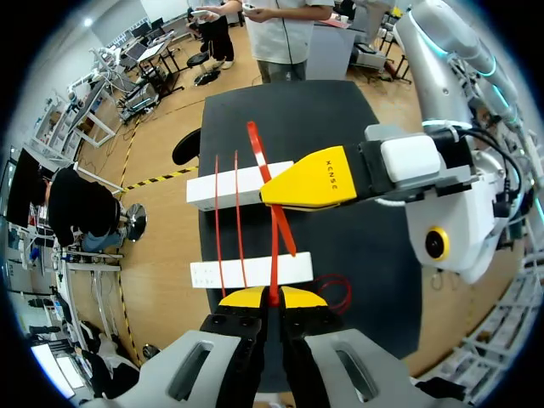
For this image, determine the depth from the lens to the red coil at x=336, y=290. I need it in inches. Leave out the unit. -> 17.7
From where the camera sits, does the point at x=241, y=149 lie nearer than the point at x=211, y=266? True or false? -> False.
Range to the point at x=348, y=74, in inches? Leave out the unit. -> 64.9
